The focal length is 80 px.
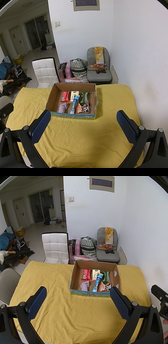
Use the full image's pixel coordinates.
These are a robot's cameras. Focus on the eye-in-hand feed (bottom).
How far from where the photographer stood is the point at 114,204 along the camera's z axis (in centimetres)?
97.8

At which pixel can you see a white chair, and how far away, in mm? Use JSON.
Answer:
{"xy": [55, 247], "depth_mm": 1060}

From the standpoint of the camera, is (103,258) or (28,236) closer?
(103,258)

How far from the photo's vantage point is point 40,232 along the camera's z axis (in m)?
2.859

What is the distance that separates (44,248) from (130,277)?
116.1 centimetres

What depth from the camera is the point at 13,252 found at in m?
1.295

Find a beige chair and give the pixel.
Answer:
(6,284)

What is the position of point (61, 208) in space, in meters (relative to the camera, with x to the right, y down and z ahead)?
(-1.083, -2.647, 3.265)

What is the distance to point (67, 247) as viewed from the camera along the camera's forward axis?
3.430ft

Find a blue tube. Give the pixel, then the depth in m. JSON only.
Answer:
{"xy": [97, 283], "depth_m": 0.540}

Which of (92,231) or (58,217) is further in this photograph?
(58,217)

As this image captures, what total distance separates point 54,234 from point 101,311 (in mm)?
991

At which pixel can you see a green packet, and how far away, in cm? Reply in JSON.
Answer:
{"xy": [106, 276], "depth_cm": 57.6}

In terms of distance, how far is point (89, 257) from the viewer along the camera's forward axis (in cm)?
131.1

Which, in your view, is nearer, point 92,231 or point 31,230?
point 92,231

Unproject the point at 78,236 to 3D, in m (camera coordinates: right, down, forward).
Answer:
(-0.111, -0.454, 1.474)

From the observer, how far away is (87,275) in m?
0.601

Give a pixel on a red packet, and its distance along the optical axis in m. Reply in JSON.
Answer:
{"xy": [86, 275], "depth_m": 0.605}

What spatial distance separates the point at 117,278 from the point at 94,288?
19.0cm

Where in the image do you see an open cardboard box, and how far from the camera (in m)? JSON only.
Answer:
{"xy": [116, 274], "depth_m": 0.575}

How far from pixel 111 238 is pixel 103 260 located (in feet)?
1.374

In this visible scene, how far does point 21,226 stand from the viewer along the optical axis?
2776 mm

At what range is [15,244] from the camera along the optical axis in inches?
61.83
